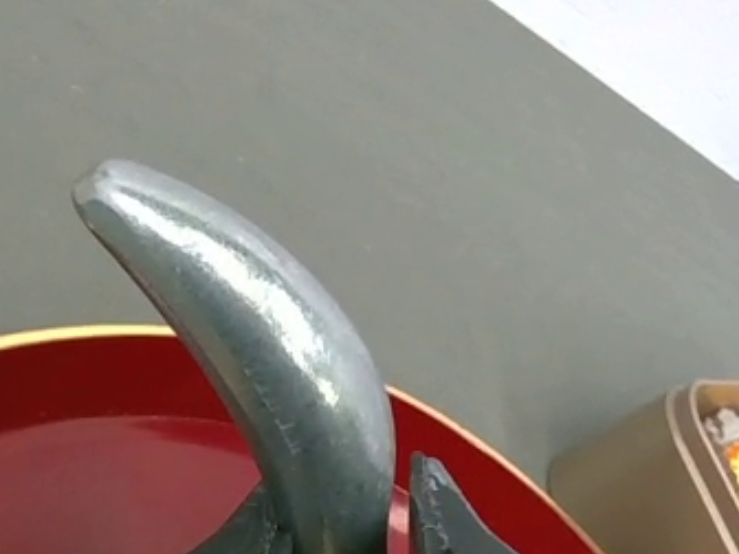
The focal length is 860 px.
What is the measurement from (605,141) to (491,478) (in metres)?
0.343

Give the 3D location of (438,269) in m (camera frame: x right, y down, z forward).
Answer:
(0.027, -0.002, 0.336)

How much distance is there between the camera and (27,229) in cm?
22.4

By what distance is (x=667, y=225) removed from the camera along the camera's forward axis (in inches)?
20.39

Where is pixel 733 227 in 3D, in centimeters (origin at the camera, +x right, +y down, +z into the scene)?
(24.7, -3.2, 59.4)

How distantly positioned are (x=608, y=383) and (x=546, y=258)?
0.214ft

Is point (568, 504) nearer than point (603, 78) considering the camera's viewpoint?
Yes

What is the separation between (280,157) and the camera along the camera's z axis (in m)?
0.314

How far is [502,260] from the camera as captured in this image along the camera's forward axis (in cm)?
37.1

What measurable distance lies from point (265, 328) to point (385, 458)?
0.023 m

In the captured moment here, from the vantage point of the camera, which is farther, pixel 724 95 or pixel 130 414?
pixel 724 95

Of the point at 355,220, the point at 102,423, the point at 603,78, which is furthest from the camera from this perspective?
the point at 603,78

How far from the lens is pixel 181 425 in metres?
0.214

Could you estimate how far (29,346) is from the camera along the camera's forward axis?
0.171m

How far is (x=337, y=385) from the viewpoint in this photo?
9.5 cm

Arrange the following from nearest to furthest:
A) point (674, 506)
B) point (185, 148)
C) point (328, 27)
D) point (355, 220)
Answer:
point (674, 506), point (185, 148), point (355, 220), point (328, 27)

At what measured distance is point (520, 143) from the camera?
0.452 metres

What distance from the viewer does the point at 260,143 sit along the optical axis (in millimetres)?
311

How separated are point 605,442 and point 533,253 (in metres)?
0.123

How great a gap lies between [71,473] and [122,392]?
2.2cm

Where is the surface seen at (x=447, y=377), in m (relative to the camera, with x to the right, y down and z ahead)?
(0.027, 0.035, 0.299)

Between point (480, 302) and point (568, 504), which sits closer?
point (568, 504)

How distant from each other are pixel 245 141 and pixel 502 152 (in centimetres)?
16.7
